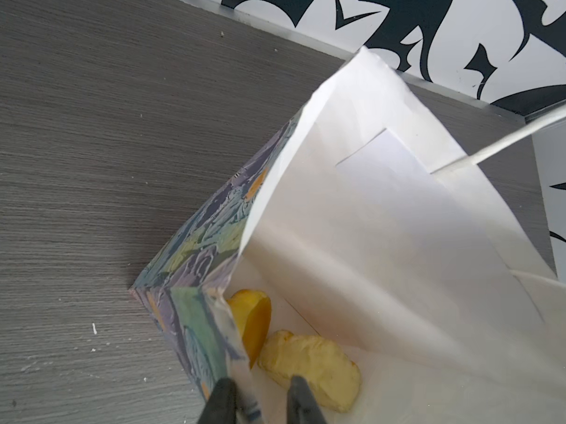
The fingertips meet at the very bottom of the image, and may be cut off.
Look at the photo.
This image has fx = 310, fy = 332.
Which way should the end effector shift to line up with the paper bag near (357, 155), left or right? right
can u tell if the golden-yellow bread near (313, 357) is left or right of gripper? right
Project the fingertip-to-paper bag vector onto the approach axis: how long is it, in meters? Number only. 0.097
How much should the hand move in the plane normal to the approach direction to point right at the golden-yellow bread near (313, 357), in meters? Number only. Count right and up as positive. 0.049, -0.111
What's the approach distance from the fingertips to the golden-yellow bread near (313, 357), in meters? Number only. 0.112
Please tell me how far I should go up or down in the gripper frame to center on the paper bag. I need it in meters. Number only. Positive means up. 0.044
